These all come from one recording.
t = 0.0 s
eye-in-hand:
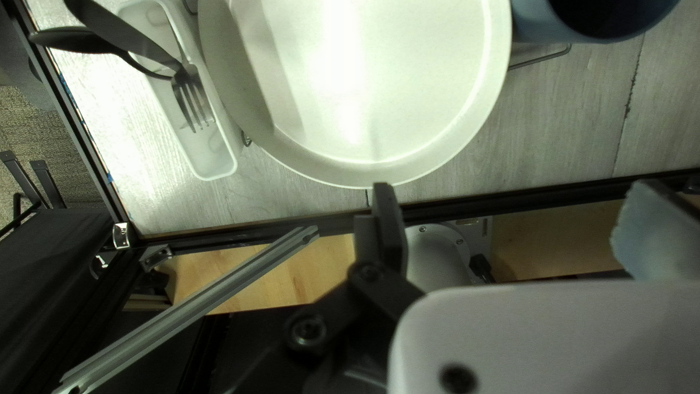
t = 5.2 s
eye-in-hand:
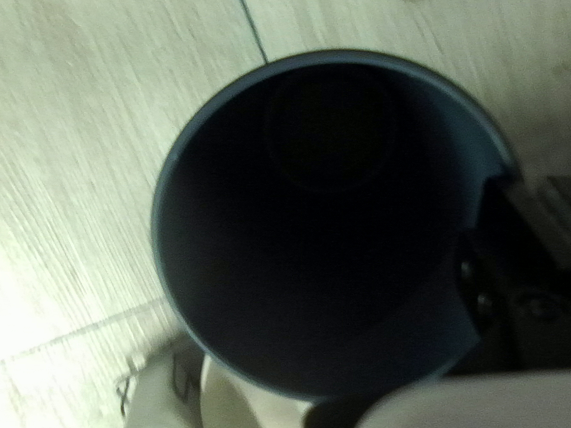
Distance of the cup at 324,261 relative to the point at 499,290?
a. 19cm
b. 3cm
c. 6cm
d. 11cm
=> d.
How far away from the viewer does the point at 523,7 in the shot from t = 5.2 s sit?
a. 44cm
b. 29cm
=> a.
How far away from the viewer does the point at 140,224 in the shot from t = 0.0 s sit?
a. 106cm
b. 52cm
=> b.
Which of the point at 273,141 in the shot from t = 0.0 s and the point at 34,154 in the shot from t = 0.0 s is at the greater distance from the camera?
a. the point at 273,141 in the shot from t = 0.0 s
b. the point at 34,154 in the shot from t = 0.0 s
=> b.
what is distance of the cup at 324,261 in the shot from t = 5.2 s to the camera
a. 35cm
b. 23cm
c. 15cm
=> b.
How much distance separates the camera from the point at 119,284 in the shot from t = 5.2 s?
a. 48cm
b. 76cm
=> a.
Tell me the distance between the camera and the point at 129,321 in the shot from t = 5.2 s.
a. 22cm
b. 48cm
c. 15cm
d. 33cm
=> b.
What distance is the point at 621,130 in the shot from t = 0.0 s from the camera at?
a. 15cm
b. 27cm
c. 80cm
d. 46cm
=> d.
